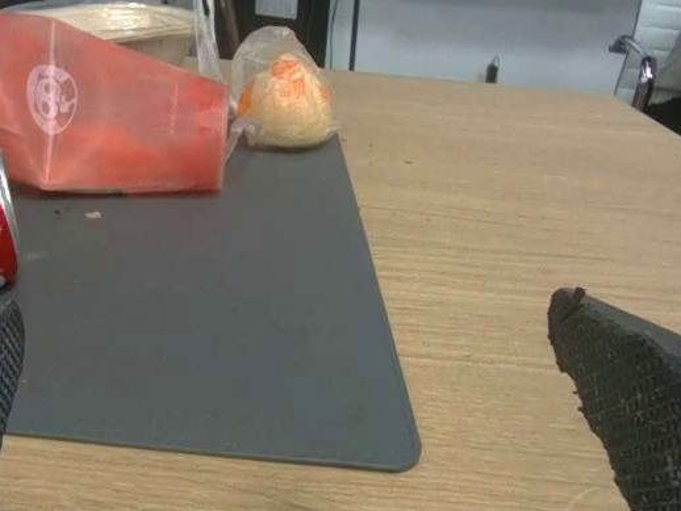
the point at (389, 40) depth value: 3061 mm.
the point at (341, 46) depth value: 2897 mm.
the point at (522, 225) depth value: 447 mm.
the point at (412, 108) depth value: 673 mm.
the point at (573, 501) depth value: 244 mm.
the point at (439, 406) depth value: 277 mm.
